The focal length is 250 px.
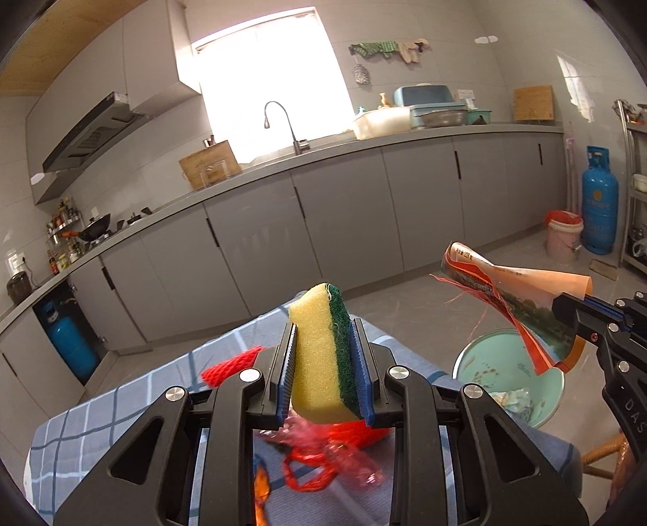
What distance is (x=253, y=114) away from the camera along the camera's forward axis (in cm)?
137.6

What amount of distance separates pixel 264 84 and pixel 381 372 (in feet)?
5.813

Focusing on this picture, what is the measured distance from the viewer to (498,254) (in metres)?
1.237

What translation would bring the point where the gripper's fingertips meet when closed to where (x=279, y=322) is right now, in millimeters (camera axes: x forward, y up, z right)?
(321, -71, -75)

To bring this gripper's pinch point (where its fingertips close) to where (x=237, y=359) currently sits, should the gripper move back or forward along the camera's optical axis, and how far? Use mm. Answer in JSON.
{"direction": "forward", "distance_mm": 207}

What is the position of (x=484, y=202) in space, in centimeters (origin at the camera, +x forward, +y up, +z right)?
(116.1, 35.3, 92.3)

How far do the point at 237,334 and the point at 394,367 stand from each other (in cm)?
41.6

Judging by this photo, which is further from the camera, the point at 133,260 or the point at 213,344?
the point at 133,260

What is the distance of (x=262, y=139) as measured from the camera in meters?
1.446

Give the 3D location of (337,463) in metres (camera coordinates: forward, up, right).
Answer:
(0.165, -0.169, 0.015)

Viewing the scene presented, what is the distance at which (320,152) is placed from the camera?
1.002 metres

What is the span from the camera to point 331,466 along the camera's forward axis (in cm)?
18.0

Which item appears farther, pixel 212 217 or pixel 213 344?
pixel 212 217

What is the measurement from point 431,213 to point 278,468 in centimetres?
123.8

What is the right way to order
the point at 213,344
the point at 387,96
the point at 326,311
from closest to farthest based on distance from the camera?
the point at 326,311 → the point at 213,344 → the point at 387,96

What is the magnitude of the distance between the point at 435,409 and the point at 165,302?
4.848ft

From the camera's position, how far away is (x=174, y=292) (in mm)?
1195

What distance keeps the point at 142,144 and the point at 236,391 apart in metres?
2.013

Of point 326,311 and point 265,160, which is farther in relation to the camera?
point 265,160

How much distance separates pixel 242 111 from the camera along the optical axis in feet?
4.459

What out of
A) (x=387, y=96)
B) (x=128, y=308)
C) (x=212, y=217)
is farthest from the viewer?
(x=387, y=96)

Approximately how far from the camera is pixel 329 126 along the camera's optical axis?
1458 mm

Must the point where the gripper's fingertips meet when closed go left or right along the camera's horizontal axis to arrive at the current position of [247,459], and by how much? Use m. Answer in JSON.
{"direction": "left", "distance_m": 0.018}

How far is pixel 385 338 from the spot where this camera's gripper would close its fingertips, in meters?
0.242

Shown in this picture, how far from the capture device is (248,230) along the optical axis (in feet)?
3.649

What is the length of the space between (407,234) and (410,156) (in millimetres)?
386

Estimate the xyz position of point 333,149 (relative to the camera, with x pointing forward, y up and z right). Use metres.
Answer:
(1.001, 0.499, 0.056)
